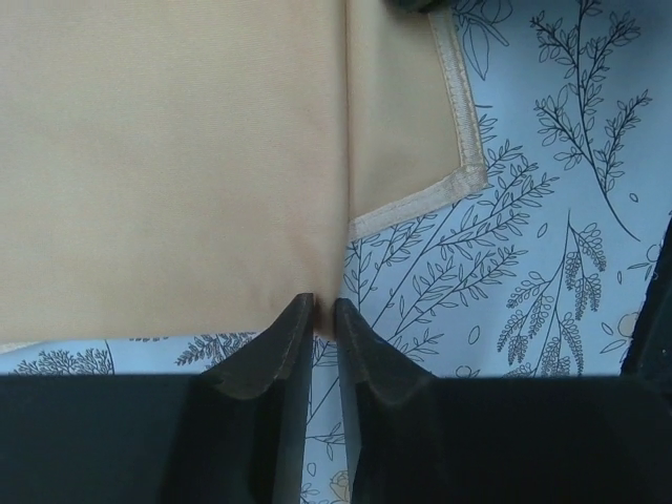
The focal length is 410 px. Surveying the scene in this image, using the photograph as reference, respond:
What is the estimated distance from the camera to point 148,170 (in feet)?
0.479

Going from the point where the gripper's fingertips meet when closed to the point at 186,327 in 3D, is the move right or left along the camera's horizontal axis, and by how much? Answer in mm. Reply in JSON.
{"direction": "left", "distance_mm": 54}

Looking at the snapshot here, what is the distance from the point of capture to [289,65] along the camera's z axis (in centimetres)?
13.6

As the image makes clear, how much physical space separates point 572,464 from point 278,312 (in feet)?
0.440

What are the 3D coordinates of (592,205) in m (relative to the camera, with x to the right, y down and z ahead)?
(0.096, -0.018, 0.148)

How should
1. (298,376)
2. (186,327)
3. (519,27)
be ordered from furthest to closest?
1. (186,327)
2. (519,27)
3. (298,376)

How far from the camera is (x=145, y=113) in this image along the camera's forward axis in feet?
0.462

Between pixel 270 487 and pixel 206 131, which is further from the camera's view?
pixel 206 131

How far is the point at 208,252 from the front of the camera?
15.3 cm

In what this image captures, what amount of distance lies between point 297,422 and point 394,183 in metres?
0.089

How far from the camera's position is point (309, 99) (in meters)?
0.138

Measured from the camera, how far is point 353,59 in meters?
0.137

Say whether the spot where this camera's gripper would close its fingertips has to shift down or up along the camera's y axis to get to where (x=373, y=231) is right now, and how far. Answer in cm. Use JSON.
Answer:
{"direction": "up", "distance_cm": 2.7}

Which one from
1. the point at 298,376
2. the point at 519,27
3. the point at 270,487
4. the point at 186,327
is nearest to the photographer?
the point at 270,487

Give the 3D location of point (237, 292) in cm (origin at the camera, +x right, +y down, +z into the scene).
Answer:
(-3.4, 1.4, 15.7)

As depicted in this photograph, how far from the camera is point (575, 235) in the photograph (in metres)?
0.151

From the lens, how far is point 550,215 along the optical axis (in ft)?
0.490

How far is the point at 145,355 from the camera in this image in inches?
6.57

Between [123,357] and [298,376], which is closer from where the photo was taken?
[298,376]

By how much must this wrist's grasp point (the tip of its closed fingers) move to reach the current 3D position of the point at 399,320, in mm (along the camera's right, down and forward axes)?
(29, 7, 12)

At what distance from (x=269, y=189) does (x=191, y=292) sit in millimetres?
50

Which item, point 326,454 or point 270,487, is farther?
point 326,454

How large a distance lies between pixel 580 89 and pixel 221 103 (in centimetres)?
12.2

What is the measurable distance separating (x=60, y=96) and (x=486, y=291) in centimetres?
16.8

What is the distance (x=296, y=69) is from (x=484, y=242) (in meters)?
0.090

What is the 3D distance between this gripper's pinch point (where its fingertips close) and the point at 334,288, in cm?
0.9

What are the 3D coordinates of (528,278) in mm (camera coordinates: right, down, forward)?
(76, 9, 156)
